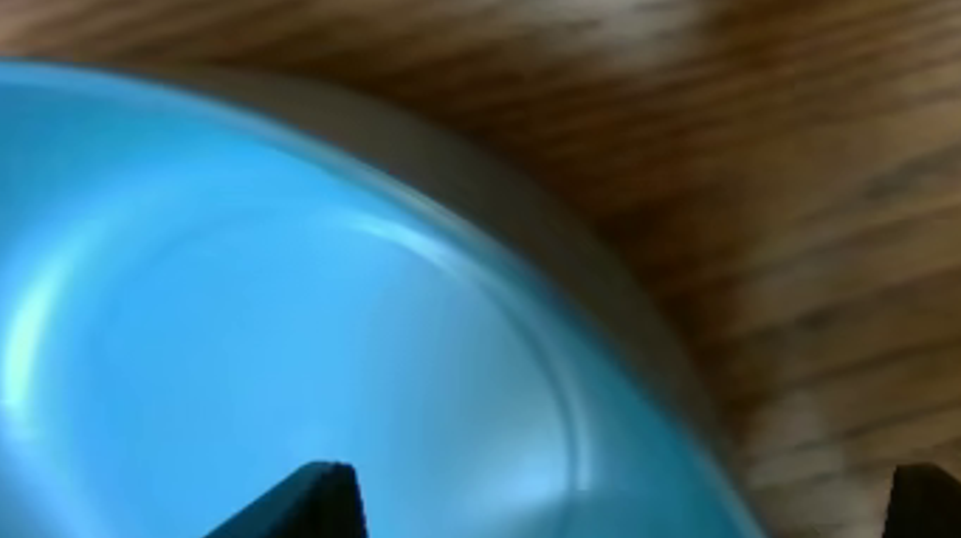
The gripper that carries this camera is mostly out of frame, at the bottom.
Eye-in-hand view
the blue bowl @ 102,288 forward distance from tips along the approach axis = 6.2 centimetres.
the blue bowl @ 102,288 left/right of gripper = Left.
